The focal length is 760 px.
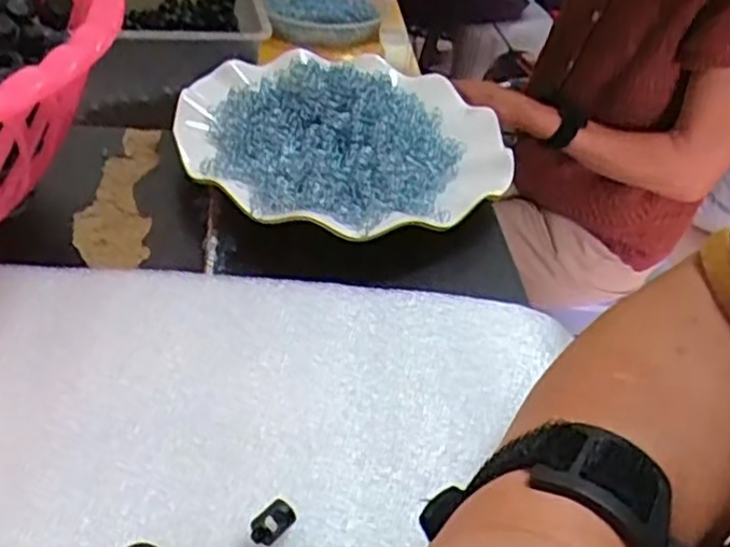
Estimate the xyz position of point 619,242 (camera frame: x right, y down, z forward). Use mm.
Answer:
(334, -40, 996)

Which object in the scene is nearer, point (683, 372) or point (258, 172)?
point (683, 372)

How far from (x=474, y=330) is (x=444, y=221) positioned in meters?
0.067

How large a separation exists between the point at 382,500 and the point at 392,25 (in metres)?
1.204

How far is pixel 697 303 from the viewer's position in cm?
28.8

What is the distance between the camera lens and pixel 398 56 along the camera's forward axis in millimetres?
1340

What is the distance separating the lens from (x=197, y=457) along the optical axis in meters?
0.272

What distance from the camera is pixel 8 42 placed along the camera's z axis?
0.332 m

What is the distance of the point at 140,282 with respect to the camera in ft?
1.090

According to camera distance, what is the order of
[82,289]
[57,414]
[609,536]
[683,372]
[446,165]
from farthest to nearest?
[446,165], [82,289], [57,414], [683,372], [609,536]

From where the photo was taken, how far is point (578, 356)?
27.0cm

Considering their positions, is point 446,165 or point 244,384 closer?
point 244,384

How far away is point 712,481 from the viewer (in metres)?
0.220

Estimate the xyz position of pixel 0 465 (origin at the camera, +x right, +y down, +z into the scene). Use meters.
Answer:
(-0.124, 0.066, 0.259)

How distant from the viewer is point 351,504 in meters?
0.264

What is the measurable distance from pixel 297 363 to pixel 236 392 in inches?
1.10

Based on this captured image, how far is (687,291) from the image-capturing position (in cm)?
29.5

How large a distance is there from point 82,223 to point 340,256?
132 millimetres

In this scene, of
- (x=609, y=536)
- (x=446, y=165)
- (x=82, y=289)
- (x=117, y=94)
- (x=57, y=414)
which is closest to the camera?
(x=609, y=536)

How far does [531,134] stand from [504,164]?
21.82 inches

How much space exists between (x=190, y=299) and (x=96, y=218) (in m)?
0.094

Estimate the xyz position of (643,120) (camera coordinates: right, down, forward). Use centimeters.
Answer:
(32.3, -17.8, 88.1)

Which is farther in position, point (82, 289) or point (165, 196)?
point (165, 196)
